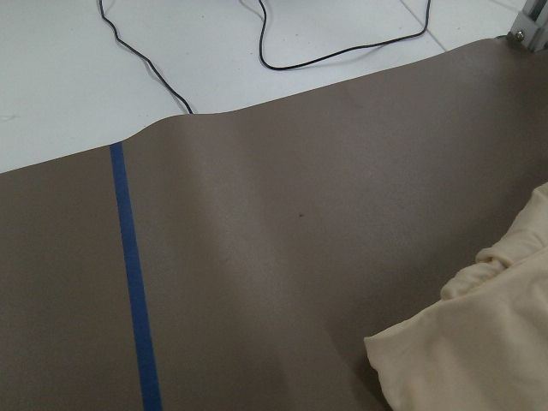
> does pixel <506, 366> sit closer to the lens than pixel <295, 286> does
yes
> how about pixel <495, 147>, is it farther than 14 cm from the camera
yes
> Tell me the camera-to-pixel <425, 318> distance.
about 22.1 cm
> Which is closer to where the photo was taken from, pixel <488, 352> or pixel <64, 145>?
pixel <488, 352>
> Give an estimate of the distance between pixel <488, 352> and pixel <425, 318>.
about 3.4 cm
